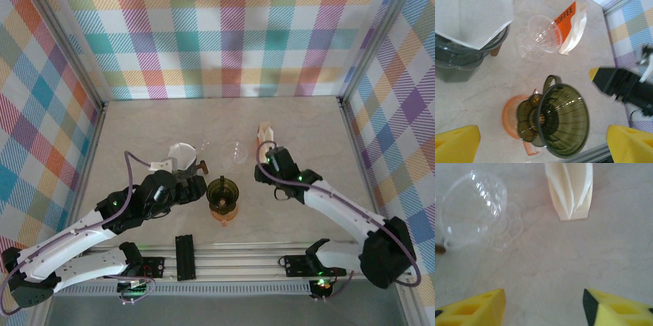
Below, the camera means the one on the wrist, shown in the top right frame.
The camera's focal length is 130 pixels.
In the left-right direction, the dark holder @ (455, 57) is displaced from the claw by 4.9 inches to the left.
The left-right offset of the green dripper @ (562, 117) with respect to the end effector is 1.5 inches to the right.
The depth of the green dripper @ (562, 117) is 9.7 inches.
The axial distance from the jaws to the dark holder @ (455, 57) is 4.7 inches.
